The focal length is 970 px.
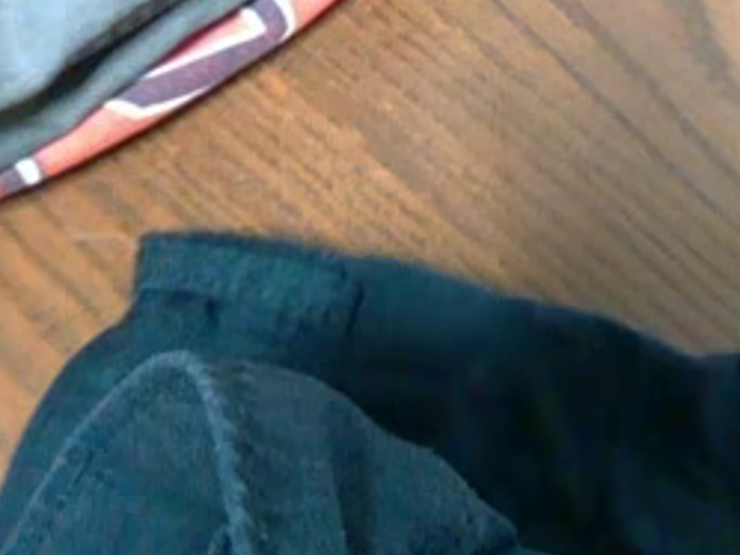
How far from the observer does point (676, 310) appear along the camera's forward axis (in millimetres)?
234

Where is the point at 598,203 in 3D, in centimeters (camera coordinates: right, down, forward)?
(5.5, -1.8, 24.1)

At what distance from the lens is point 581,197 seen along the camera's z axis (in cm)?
24.1

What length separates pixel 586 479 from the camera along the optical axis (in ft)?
0.680

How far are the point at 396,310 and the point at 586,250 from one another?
0.053 meters

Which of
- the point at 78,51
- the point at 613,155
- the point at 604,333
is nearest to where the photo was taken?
the point at 78,51

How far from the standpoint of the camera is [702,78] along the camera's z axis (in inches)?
10.28

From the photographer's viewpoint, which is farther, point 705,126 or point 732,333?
point 705,126

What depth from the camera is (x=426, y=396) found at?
207 mm

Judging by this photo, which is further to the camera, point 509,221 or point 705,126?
point 705,126

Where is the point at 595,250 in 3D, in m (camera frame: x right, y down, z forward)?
(0.054, -0.006, 0.236)

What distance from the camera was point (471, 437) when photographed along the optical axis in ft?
0.673

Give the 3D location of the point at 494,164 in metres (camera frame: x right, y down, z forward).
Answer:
(0.030, -0.027, 0.239)

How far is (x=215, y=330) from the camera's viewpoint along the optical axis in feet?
0.668

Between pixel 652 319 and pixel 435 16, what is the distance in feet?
0.309

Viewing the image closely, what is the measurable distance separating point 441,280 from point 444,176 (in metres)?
0.031

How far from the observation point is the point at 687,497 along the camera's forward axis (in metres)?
0.210

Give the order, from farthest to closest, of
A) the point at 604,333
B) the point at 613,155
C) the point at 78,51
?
the point at 613,155
the point at 604,333
the point at 78,51

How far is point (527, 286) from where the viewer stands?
0.229 meters

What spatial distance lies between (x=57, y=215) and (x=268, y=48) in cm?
6.3

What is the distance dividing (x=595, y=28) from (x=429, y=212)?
7.4cm

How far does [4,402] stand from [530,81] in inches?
5.88

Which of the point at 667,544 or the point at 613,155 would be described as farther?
the point at 613,155
